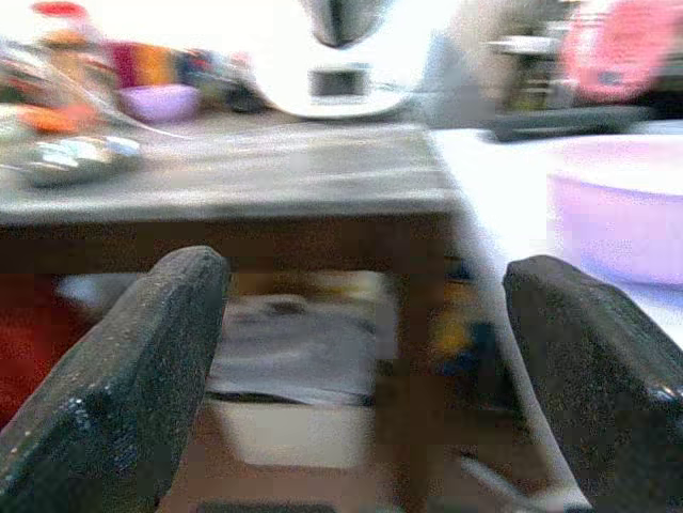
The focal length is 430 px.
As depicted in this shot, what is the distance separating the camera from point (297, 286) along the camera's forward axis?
3.358 feet

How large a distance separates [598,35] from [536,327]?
688 mm

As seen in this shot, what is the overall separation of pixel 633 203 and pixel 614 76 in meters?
0.54

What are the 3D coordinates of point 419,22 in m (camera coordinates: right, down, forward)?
(0.146, -0.413, 0.783)

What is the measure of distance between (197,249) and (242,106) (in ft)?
3.00

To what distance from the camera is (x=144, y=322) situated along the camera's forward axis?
2.64 inches

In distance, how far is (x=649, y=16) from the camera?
60.2cm

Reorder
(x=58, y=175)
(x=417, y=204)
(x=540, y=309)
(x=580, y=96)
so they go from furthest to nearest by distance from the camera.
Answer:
(x=580, y=96), (x=58, y=175), (x=417, y=204), (x=540, y=309)

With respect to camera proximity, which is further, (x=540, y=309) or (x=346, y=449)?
(x=346, y=449)

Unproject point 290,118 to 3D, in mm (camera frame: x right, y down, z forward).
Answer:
(-97, -259, 852)

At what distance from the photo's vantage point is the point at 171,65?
3.237ft

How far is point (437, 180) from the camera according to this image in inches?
17.22

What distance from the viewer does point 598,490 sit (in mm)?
69

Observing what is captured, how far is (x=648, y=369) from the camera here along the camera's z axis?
0.06 meters

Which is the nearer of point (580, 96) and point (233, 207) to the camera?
point (233, 207)

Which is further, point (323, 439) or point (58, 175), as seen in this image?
point (323, 439)

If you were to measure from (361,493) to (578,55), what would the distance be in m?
0.89

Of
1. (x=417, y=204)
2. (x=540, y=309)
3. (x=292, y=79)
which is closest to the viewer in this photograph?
(x=540, y=309)

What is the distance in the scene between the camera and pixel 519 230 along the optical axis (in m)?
0.32

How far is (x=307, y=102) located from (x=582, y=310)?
0.76m

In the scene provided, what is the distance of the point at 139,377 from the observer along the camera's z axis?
6.1 cm

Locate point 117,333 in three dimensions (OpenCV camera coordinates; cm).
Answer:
(-3.4, 1.3, 6.5)

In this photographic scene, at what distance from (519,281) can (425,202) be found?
0.32 m
